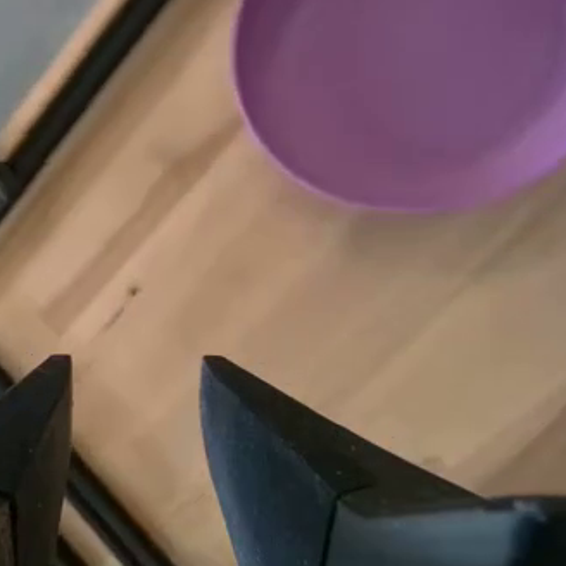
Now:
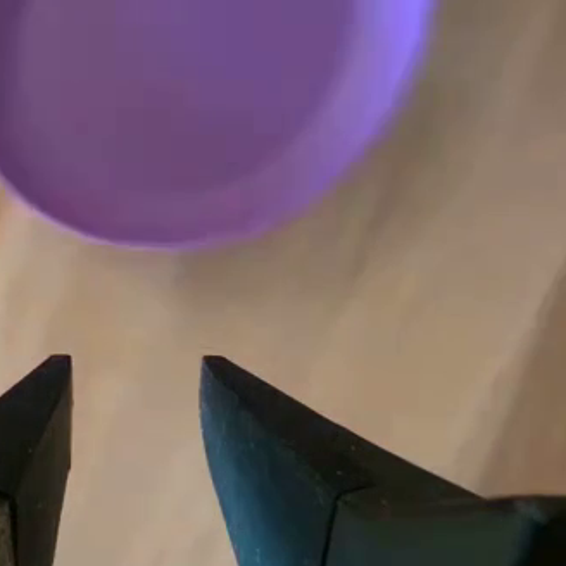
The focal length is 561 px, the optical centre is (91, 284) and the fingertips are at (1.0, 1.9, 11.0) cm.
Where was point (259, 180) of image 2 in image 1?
[450, 172]
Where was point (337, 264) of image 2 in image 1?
[482, 252]
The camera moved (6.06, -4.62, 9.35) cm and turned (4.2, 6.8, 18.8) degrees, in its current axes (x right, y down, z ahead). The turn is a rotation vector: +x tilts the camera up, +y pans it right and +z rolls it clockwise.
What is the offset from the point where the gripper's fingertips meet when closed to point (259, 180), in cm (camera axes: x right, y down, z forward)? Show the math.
Match in image 1: (450, 172)
Lens distortion: small
With the camera's turn undone = (450, 172) rotated by (-4.2, -6.8, -18.8) degrees = (315, 128)
Shift in x = 315 - 259 = 56 px
Pixels from centre = 315 - 91 = 224 px
Depth = (focal length · move right - pixels from centre · move ahead) / shift = (561 · 6.06 - 224 · 9.35) / 56 = (3399.66 - 2094.4) / 56 = 1305.26 / 56 = 23.3 cm
Right of the camera = (x - centre x) · depth / focal length = (259 - 91) · 23.3 / 561 = 7.0 cm
Down from the camera = (y - centre y) · depth / focal length = (180 - 284) · 23.3 / 561 = -4.3 cm
Offset = (right, down, depth) - fingertips = (7.0, -4.3, 23.3) - (1.0, 1.9, 11.0) = (6.0, -6.2, 12.3) cm
Between the fingers? no
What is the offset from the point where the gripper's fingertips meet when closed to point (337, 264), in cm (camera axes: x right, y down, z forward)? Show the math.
Match in image 1: (482, 252)
Lens distortion: small
With the camera's turn undone = (482, 252) rotated by (-4.2, -6.8, -18.8) degrees = (367, 189)
Shift in y = 189 - 264 = -75 px
Pixels from centre = 189 - 284 = -95 px
Depth = (focal length · move down - pixels from centre · move ahead) / shift = (561 · (-4.62) - (-95) · 9.35) / (-75) = (-2591.82 - (-888.25)) / (-75) = -1703.57 / (-75) = 22.7 cm
Right of the camera = (x - centre x) · depth / focal length = (337 - 91) · 22.7 / 561 = 10.0 cm
Down from the camera = (y - centre y) · depth / focal length = (264 - 284) · 22.7 / 561 = -0.8 cm
Offset = (right, down, depth) - fingertips = (10.0, -0.8, 22.7) - (1.0, 1.9, 11.0) = (9.0, -2.7, 11.7) cm
Between the fingers? no
